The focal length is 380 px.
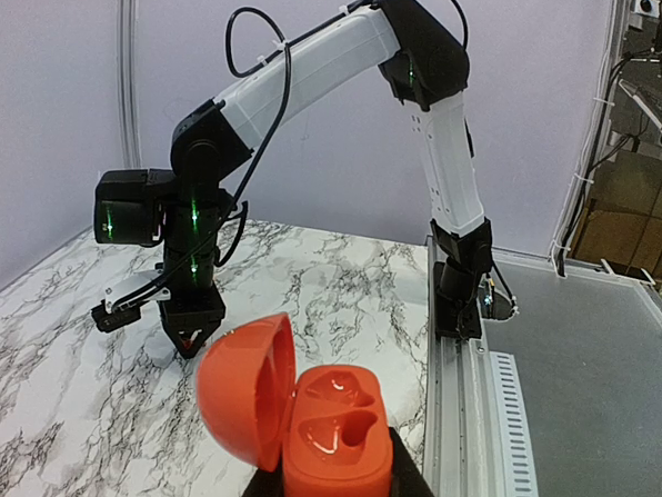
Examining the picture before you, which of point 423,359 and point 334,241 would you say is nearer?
point 423,359

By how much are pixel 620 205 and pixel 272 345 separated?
2.928 metres

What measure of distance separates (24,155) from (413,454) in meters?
0.783

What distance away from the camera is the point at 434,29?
0.309 m

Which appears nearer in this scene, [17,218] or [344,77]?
[344,77]

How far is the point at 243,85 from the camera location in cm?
30.6

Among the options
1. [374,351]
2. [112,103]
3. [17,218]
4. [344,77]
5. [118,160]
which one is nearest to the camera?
[344,77]

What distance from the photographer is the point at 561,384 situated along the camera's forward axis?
1.382 feet

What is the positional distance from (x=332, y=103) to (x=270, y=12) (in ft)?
0.747

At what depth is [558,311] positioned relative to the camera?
56.5 cm

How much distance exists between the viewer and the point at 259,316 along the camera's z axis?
51.5 cm

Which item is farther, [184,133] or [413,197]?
[413,197]

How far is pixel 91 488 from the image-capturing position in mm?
258

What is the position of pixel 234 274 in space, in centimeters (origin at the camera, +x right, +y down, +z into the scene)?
(-15.8, 4.2, 60.2)

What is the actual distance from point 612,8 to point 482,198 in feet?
1.570

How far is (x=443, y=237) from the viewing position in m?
0.508

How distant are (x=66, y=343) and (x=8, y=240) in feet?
0.960

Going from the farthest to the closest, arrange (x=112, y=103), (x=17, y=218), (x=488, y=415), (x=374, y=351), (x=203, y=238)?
(x=112, y=103) > (x=17, y=218) > (x=374, y=351) > (x=488, y=415) > (x=203, y=238)

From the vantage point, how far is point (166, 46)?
2.307ft

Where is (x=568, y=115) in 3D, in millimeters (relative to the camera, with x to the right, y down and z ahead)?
(455, -256, 590)

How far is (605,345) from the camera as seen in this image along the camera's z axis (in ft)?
1.596

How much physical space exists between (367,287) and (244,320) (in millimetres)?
202

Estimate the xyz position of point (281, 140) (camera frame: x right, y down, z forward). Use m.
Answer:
(-0.103, -0.224, 0.755)
